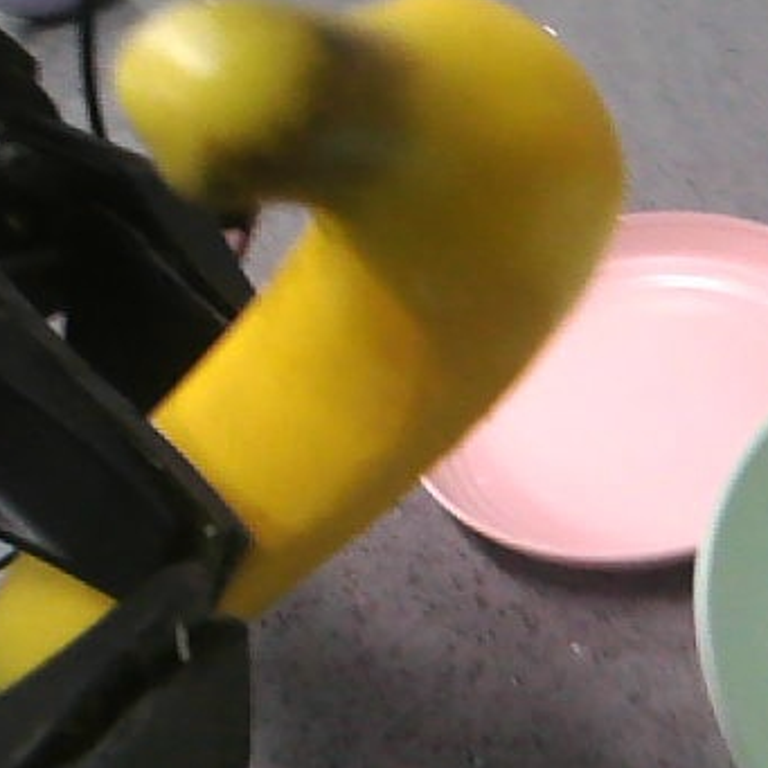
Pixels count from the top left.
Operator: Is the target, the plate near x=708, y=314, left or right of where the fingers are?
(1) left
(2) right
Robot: (2) right
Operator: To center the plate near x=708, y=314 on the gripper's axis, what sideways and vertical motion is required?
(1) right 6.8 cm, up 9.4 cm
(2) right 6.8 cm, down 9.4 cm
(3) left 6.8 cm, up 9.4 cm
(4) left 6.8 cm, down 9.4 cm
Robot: (2) right 6.8 cm, down 9.4 cm
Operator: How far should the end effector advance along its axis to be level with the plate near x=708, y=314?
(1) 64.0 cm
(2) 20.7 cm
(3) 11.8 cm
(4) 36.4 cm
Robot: (4) 36.4 cm
